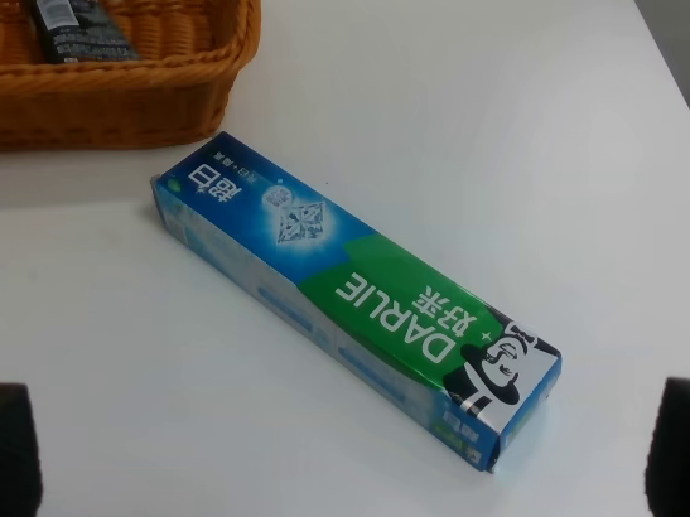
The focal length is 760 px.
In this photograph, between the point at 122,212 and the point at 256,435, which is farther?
the point at 122,212

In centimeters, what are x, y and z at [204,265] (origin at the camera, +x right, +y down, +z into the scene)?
(-8.5, 0.4, 45.7)

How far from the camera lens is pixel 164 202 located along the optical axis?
0.44 metres

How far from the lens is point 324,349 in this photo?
0.42 metres

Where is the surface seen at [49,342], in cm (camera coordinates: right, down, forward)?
(-16.6, 4.7, 42.6)

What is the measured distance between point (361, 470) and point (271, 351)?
0.08 meters

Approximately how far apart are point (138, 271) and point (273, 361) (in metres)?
0.10

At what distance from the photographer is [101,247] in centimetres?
46.5

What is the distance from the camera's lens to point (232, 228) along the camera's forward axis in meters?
0.42

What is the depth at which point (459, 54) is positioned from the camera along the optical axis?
1.862 feet

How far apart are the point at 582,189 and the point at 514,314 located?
0.11 meters

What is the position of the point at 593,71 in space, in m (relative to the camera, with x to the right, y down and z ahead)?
(0.179, -0.135, 0.556)

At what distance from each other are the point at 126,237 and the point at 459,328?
0.22 metres

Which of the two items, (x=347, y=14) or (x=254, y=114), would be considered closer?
(x=254, y=114)

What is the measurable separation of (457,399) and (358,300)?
71 millimetres

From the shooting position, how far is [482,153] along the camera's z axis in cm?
51.0

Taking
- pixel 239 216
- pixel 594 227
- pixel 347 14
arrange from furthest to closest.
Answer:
pixel 347 14 > pixel 594 227 > pixel 239 216

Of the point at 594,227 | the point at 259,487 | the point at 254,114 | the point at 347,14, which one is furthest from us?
the point at 347,14

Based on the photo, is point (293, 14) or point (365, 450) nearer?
point (365, 450)

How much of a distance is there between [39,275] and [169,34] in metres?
0.20

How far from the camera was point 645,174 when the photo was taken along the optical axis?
498 millimetres

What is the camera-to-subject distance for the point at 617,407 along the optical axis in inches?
15.89

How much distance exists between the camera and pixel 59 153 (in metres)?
0.51
